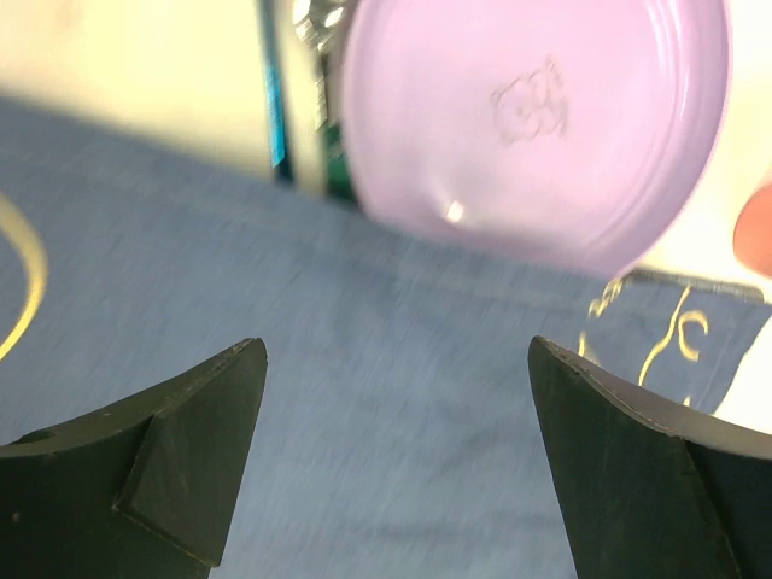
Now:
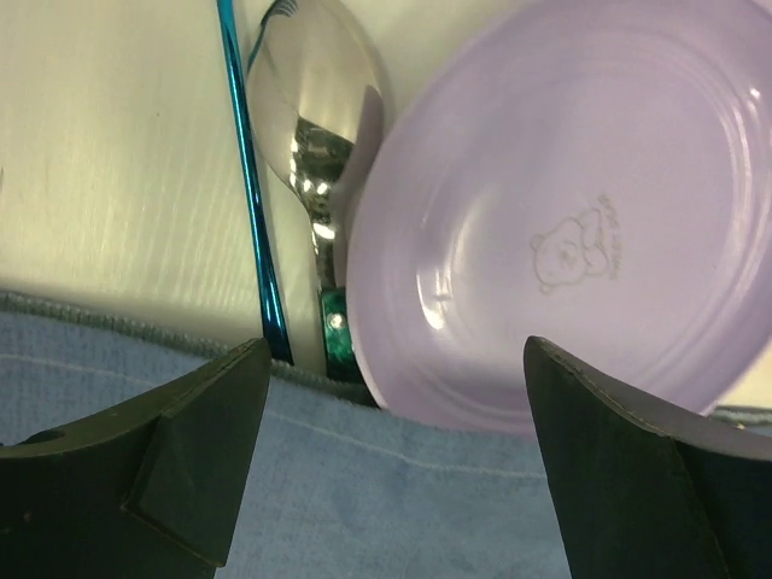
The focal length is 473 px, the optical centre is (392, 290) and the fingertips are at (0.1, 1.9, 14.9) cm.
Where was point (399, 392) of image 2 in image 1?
[390, 205]
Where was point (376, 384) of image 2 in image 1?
[369, 195]
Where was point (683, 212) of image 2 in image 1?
[617, 80]
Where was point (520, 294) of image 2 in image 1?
[486, 145]
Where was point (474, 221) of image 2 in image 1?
[441, 73]
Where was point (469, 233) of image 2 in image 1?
[439, 84]
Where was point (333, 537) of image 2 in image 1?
[334, 370]
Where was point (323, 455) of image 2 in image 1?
[324, 278]
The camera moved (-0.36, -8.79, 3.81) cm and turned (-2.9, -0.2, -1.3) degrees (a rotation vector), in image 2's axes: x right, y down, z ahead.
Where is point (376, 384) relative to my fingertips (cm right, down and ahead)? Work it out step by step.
In image 1: (369, 195)
Lens distortion: small
Corrected for the turn = (369, 195) rotated by (2.9, 0.2, 1.3) degrees = (373, 169)
Disparity in y = 169 - 384 = -215 px
Pixels from centre = 169 - 290 = -121 px
Depth = (focal length * move down - pixels from centre * move ahead) / disparity = (473 * (-8.79) - (-121) * 3.81) / (-215) = (-4157.67 - (-461.01)) / (-215) = -3696.66 / (-215) = 17.2 cm
Right of the camera = (x - centre x) * depth / focal length = (376 - 392) * 17.2 / 473 = -0.6 cm
Down from the camera = (y - centre y) * depth / focal length = (384 - 290) * 17.2 / 473 = 3.4 cm
From the fingertips = (right, down, depth) - fingertips = (-0.6, 3.4, 17.2) - (0.1, 1.9, 14.9) = (-0.7, 1.5, 2.3) cm
Would closing now pinch that exact spot? no
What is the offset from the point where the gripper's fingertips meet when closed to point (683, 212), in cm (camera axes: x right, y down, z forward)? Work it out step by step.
In image 1: (617, 80)
Lens distortion: small
Corrected for the turn = (617, 80) rotated by (2.9, 0.2, 1.3) degrees = (630, 56)
Disparity in y = 56 - 212 = -156 px
Pixels from centre = 56 - 290 = -234 px
Depth = (focal length * move down - pixels from centre * move ahead) / disparity = (473 * (-8.79) - (-234) * 3.81) / (-156) = (-4157.67 - (-891.54)) / (-156) = -3266.13 / (-156) = 20.9 cm
Right of the camera: about 13.0 cm
Down from the camera: about -3.5 cm
From the fingertips = (right, down, depth) - fingertips = (13.0, -3.5, 20.9) - (0.1, 1.9, 14.9) = (12.9, -5.4, 6.0) cm
Would closing now pinch that exact spot? no
